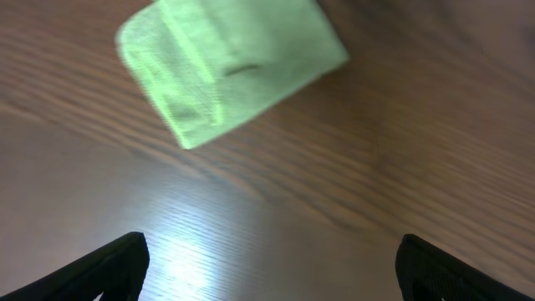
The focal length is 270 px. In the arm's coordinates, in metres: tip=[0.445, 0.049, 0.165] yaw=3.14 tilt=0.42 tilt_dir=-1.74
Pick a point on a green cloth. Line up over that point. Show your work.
Green cloth: at (220, 55)
Where the gripper would land: (255, 177)
Error right in the image ≈ -0.031 m
Error up in the image ≈ 0.108 m
Image right, in the arm's axes = (cos(yaw), sin(yaw)) = (cos(3.14), sin(3.14)) = (-1.000, 0.002)
Image up, in the arm's axes = (-sin(yaw), cos(yaw)) = (-0.002, -1.000)
Move = error right × image right + error up × image up = -0.031 × (-1.000, 0.002) + 0.108 × (-0.002, -1.000) = (0.031, -0.108) m
New position = tip + move = (0.445, 0.049) + (0.031, -0.108) = (0.476, -0.059) m
Distance to move = √(0.031² + (-0.108)²) = 0.112 m
Lined up to begin with (within 0.02 m)? 0.112 ≥ 0.02, so no
